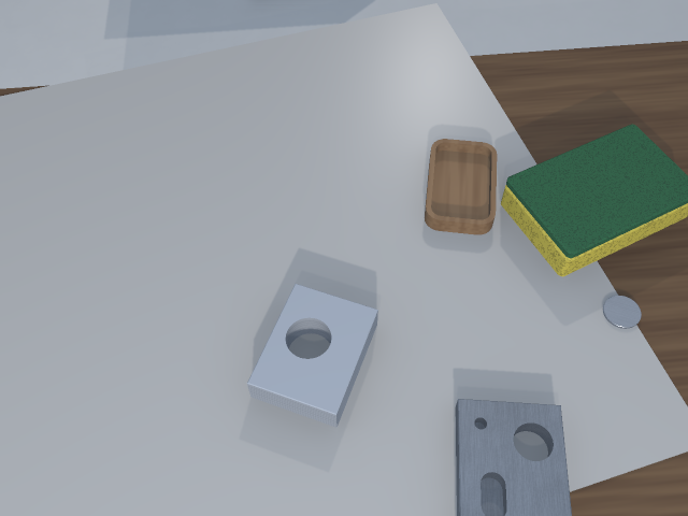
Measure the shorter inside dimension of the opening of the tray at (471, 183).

3.7 centimetres

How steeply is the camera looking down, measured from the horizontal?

56°

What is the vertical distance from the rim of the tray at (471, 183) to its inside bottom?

0.8 centimetres

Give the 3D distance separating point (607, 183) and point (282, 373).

23.1 centimetres

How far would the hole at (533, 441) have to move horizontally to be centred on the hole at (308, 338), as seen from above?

12.9 centimetres

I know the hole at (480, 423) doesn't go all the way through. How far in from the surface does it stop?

0.7 centimetres

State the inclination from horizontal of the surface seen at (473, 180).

0°

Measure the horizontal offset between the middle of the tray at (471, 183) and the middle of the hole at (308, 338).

15.3 centimetres

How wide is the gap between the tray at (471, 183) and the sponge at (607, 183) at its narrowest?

0.4 centimetres

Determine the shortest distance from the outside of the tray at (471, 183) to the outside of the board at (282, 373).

7.8 centimetres

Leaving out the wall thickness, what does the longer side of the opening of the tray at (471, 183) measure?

6.3 centimetres

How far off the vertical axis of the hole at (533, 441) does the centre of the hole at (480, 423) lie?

2.8 centimetres

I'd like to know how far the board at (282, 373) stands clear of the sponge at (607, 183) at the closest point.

11.3 centimetres

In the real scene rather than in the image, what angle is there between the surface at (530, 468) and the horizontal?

0°

